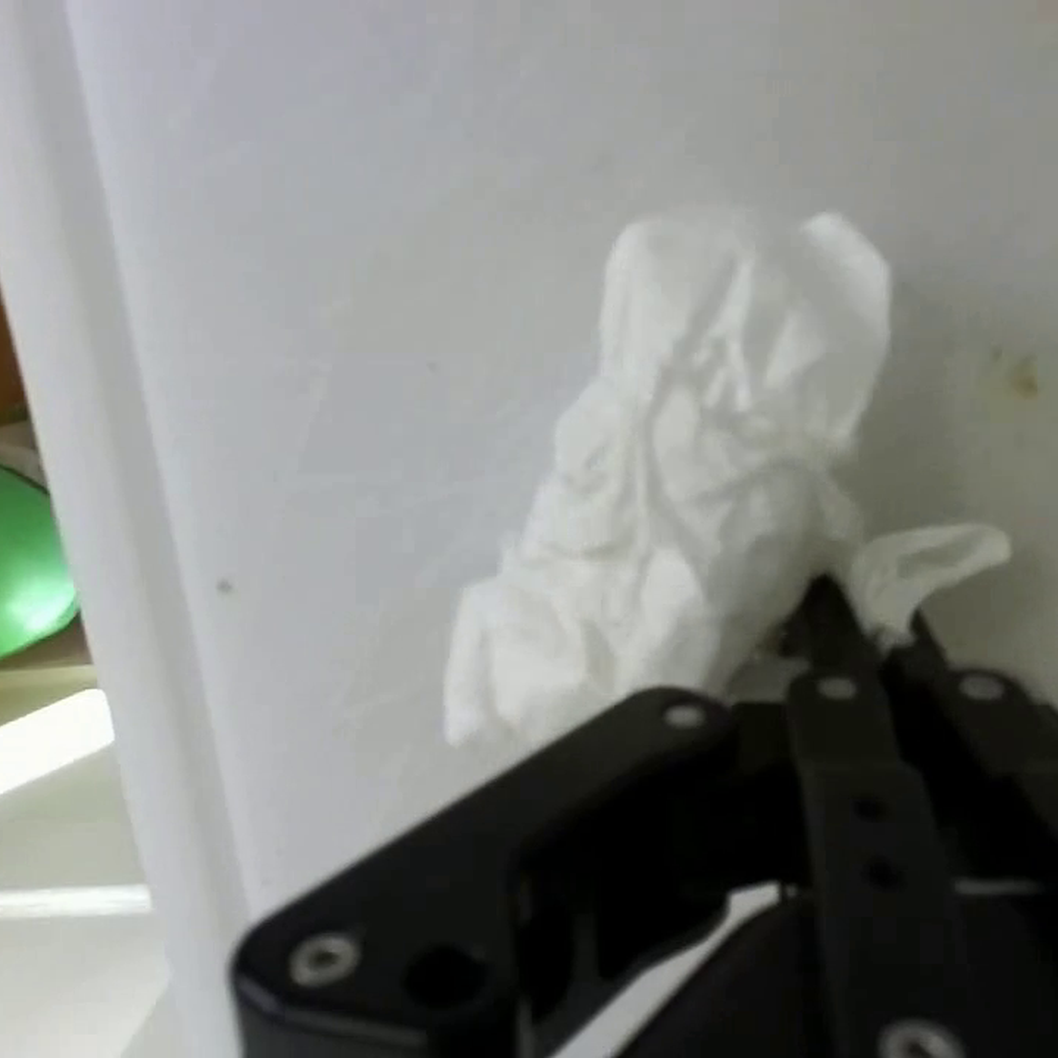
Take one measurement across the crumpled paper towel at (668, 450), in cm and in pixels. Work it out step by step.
Actual size ≈ 6.2 cm
Endpoints: (607, 258), (740, 677)
Size in pixels = √((740 - 607)² + (677 - 258)²) = 440 px
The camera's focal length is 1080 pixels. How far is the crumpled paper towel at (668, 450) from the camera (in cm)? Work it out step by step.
Depth = focal length × actual size / size in pixels = 1080 × 6.2 / 440 = 15.2 cm
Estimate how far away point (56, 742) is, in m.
1.042
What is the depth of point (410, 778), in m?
0.203
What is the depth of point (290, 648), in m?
0.194
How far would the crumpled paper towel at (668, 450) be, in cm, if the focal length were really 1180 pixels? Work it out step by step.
Depth = focal length × actual size / size in pixels = 1180 × 6.2 / 440 = 16.6 cm
